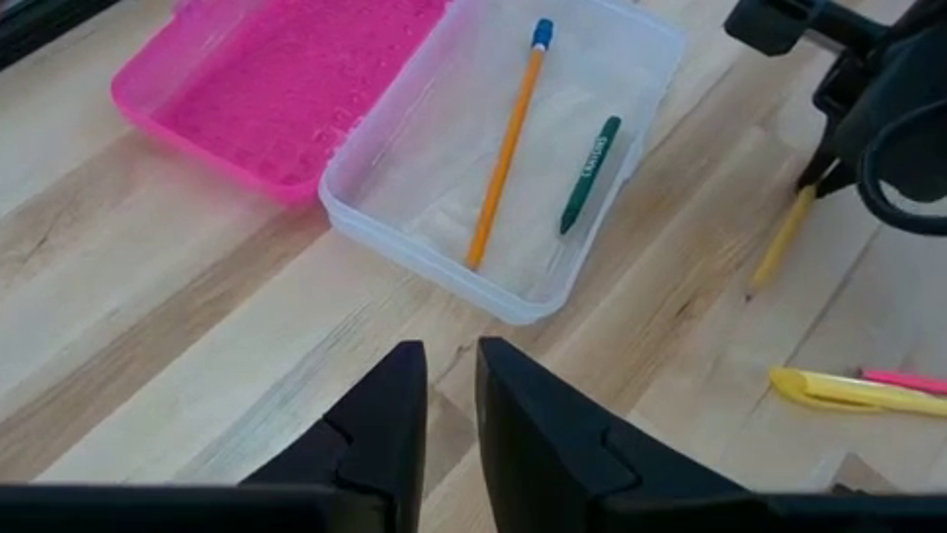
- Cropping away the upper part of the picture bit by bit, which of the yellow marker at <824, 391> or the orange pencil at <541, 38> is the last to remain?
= the yellow marker
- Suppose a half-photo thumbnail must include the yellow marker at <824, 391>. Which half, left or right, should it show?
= right
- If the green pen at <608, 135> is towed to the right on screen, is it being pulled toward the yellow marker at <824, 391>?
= yes
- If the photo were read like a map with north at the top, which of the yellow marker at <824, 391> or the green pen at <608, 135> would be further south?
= the yellow marker
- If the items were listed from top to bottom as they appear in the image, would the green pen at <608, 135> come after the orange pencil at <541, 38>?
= yes
